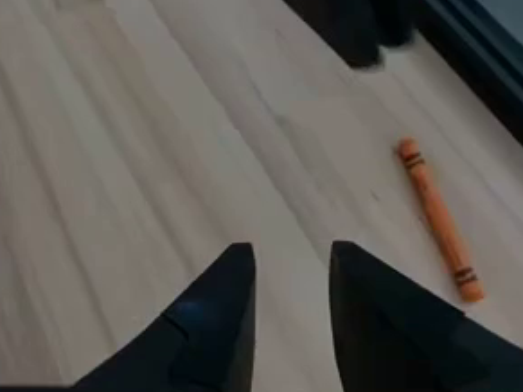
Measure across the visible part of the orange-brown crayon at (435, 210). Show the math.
Actual span ≈ 8.3 cm
Edge pixels: (403, 139), (476, 301)
Apparent span = √((476 - 403)² + (301 - 139)²) = 178 px
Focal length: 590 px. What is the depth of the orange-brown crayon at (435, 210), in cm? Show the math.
Distance = focal length · actual span / apparent span = 590 · 8.3 / 178 = 27.5 cm
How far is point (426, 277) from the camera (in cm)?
25.6
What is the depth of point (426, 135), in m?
0.299
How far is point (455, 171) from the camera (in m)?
0.289
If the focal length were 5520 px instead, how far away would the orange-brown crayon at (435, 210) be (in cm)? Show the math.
Distance = focal length · actual span / apparent span = 5520 · 8.3 / 178 = 257.4 cm
